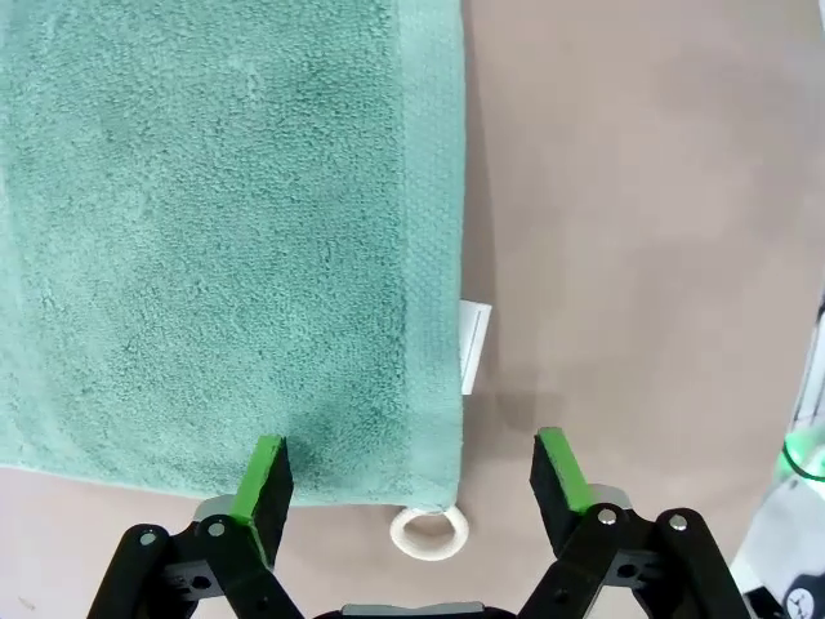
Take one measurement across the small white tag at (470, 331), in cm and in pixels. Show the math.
True span ≈ 2.6 cm
Endpoints: (461, 379), (476, 301)
Span in the image = √((476 - 461)² + (379 - 301)²) = 79 px
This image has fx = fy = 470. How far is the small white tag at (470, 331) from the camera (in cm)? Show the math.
Distance from the camera = focal length · true span / span in the image = 470 · 2.6 / 79 = 15.5 cm
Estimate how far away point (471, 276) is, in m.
0.139
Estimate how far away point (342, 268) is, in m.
0.139
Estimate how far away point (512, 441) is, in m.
0.158
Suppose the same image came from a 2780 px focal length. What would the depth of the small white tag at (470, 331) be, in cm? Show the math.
Distance from the camera = focal length · true span / span in the image = 2780 · 2.6 / 79 = 91.5 cm
